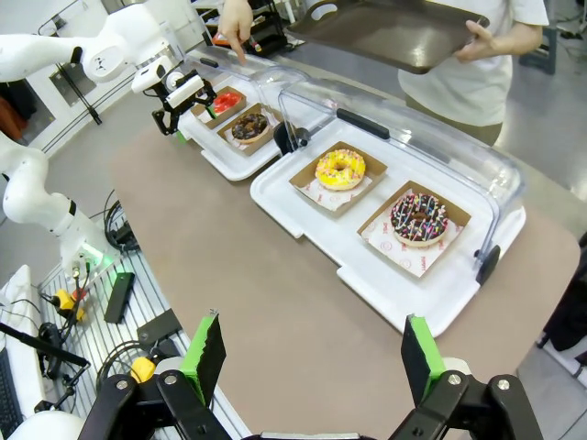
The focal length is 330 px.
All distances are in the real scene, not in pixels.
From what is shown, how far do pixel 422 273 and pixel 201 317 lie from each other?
0.374 meters

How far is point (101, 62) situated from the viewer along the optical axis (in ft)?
1.713

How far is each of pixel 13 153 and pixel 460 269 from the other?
1008mm

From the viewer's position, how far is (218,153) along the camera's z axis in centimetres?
79.4

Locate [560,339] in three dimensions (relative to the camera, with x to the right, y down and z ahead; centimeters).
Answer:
(99.5, 42.1, 90.1)

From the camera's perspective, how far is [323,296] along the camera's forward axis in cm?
51.3

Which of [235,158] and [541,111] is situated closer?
[235,158]

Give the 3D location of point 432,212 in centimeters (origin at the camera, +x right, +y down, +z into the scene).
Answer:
(21.9, -2.3, 49.6)

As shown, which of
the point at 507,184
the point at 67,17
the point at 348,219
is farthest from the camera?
the point at 67,17

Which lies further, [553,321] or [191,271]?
[553,321]

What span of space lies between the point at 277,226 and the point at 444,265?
30.5 centimetres

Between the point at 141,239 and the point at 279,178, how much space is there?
0.346 m

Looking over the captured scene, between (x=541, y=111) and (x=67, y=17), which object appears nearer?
(x=541, y=111)

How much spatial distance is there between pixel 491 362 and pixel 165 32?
431.8cm

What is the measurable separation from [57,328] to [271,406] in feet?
2.414

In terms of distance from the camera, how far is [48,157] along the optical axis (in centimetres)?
336.7

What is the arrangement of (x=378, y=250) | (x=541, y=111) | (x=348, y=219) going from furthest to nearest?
(x=541, y=111)
(x=348, y=219)
(x=378, y=250)

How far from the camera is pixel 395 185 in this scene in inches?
22.96

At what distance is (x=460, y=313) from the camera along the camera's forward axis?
43.3 cm

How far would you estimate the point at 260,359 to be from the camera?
1.575 feet

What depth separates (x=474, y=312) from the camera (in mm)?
427

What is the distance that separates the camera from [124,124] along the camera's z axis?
10.144ft

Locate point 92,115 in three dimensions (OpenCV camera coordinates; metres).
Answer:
(-2.426, -1.345, 3.323)
